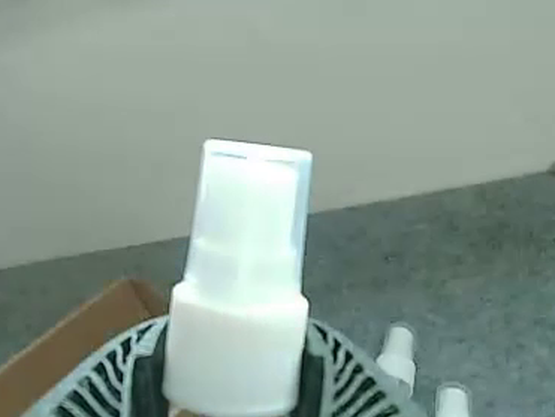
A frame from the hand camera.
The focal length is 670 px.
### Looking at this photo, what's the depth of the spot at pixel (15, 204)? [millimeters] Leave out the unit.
618

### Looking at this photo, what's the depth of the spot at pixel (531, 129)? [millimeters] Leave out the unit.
469

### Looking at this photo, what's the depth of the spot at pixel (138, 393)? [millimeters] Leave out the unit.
110

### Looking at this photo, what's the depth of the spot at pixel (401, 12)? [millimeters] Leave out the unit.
438

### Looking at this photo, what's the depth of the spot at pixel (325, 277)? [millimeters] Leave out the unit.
473

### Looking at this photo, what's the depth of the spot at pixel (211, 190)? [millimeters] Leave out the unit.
111

